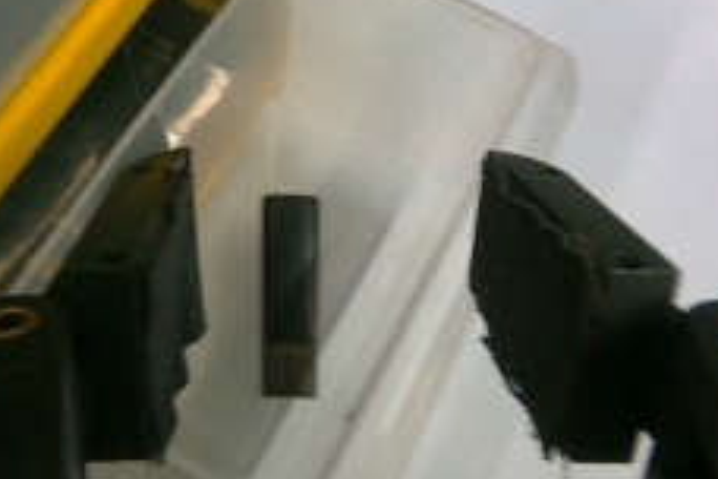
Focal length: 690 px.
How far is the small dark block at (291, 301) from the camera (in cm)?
20.1
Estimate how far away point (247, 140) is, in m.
0.25
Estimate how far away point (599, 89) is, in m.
0.27
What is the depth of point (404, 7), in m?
0.17
